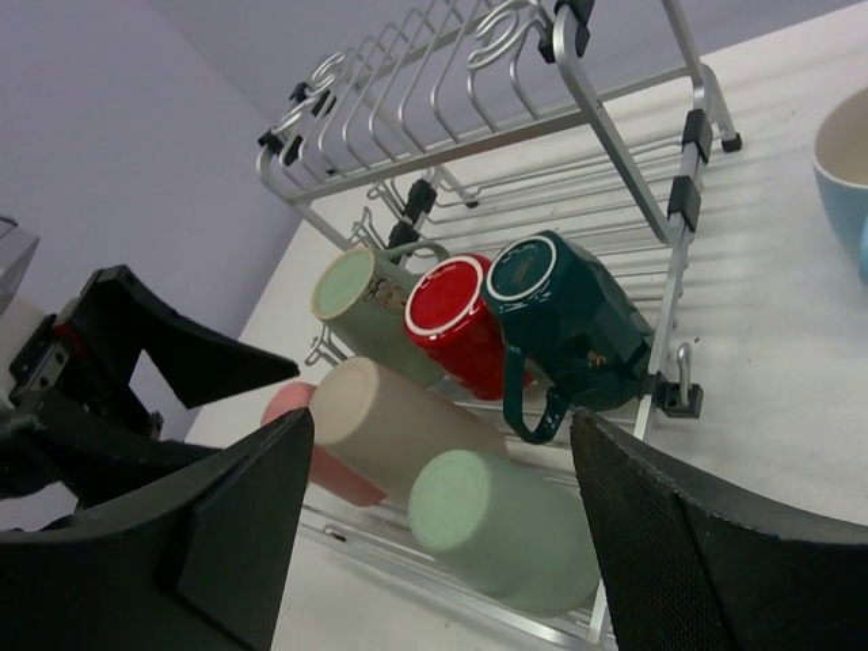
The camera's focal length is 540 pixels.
Input: From the camera's view, is it untrue that the pink cup at (x=330, y=474) is not to the left of the light blue mug?
Output: Yes.
Input: Would a block dropped immediately to the image-right of the light blue mug crowd the space between the light blue mug and the red cup at (x=450, y=324)?
Output: No.
Input: If you ran np.flipud on the photo, which side would the teal cup at (x=567, y=318) appear on, left or right?
Output: Right.
